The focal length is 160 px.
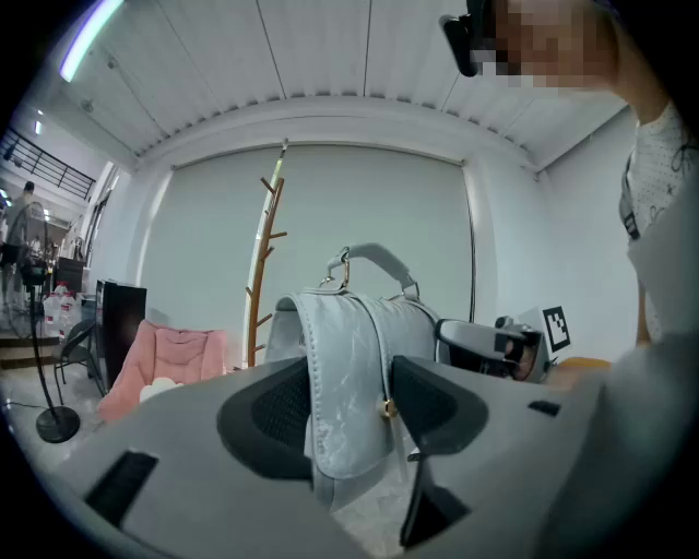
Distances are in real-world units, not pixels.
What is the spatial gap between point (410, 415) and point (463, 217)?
63.28 inches

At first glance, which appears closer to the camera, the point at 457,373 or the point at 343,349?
the point at 457,373

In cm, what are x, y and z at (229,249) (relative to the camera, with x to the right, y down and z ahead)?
(-99.6, -23.0, 115.5)

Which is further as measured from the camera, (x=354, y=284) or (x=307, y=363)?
(x=354, y=284)

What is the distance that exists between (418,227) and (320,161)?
40.84 inches

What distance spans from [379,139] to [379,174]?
0.39 m

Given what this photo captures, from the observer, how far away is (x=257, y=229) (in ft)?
3.87

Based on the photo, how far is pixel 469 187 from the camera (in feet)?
4.06

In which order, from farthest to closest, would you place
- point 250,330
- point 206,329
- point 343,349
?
point 206,329, point 250,330, point 343,349

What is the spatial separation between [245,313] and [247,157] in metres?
1.53

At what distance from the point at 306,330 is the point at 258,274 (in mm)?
675

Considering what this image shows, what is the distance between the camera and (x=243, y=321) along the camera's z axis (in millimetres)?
1082

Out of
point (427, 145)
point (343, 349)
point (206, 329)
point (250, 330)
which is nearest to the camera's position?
point (343, 349)

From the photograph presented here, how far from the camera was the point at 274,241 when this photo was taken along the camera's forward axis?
1.17 m

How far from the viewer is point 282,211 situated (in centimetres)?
120.5

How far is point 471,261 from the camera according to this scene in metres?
1.18

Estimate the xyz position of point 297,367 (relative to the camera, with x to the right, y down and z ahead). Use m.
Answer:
(-0.026, 0.044, 0.072)

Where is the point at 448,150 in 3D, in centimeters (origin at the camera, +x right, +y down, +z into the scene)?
(90.6, -120.6, 119.3)

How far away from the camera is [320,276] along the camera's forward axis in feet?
3.74

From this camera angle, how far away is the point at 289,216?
1.20 metres

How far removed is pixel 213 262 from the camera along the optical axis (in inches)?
44.83

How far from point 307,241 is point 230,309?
794 mm
